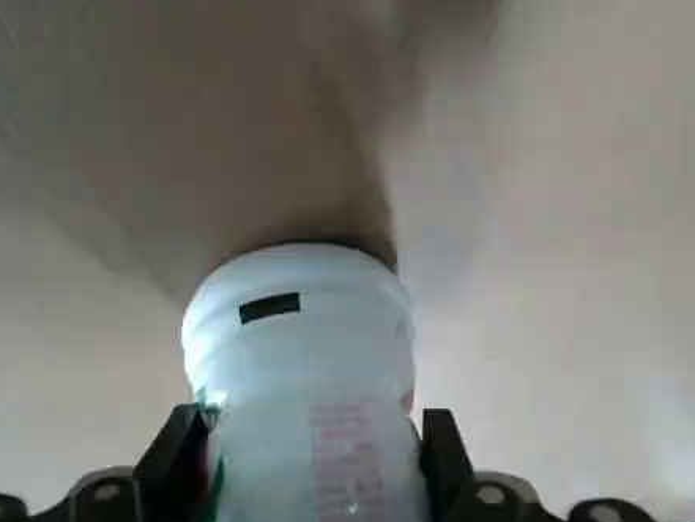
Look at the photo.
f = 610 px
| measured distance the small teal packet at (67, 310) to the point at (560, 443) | Small teal packet not visible. |
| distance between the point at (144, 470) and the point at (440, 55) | 0.094 m. |
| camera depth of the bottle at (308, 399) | 0.133 m. |
